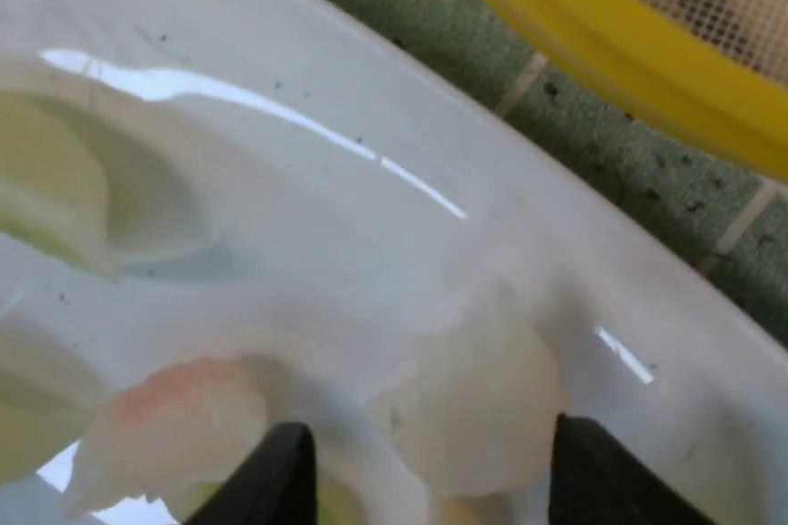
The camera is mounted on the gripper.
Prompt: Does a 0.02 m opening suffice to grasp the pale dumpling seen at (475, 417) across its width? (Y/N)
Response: N

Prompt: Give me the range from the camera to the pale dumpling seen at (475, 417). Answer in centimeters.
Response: 16.2 cm

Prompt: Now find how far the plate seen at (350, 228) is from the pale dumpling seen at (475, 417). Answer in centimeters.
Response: 4.5 cm

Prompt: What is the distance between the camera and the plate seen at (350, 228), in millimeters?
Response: 160 mm

